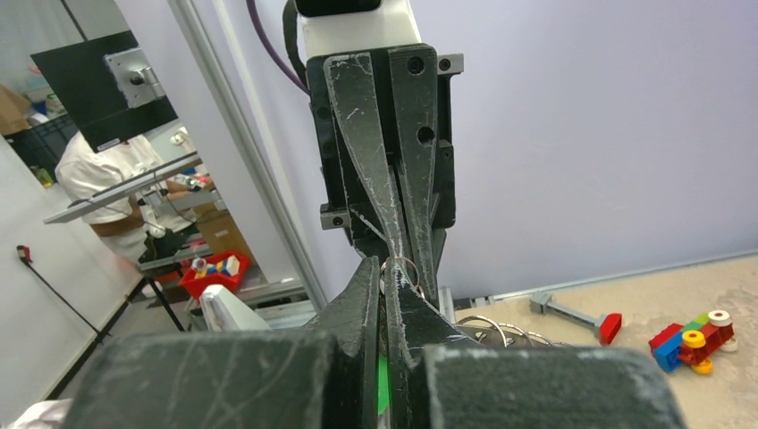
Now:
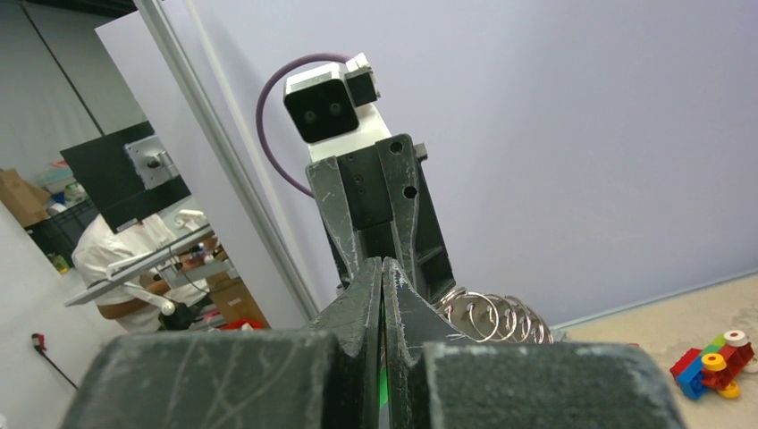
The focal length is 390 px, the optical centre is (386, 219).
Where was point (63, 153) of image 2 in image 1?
[34, 58]
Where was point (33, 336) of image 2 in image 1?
[18, 248]
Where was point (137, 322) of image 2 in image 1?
[123, 244]
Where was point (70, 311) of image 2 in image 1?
[54, 226]
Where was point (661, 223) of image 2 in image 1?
[666, 196]
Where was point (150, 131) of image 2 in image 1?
[133, 43]
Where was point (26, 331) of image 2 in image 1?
[10, 242]
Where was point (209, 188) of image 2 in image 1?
[196, 114]
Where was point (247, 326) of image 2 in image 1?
[233, 259]
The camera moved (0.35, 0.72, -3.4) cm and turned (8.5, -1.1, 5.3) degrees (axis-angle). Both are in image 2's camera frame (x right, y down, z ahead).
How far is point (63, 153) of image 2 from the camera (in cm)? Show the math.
Same point in image 1: (34, 58)
Lens distortion: small
Without the rotation = (34, 58) rotated by (-8.5, 1.1, -5.3) degrees = (52, 155)
Disparity in x = 52 - 63 = -11 px
Pixels from centre = 52 - 386 = -334 px
Depth = (focal length * move right - pixels from centre * move ahead) / disparity = (390 * 0.35 - (-334) * (-3.4)) / (-11) = (136.5 - 1135.6) / (-11) = -999.1 / (-11) = 90.8 cm
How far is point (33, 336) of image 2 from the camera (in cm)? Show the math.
Same point in image 1: (18, 248)
Lens distortion: small
Without the rotation = (18, 248) rotated by (-8.5, 1.1, -5.3) degrees = (29, 340)
Disparity in x = 29 - 33 = -4 px, too small to triangulate
Depth by eye ~ 222.5 cm
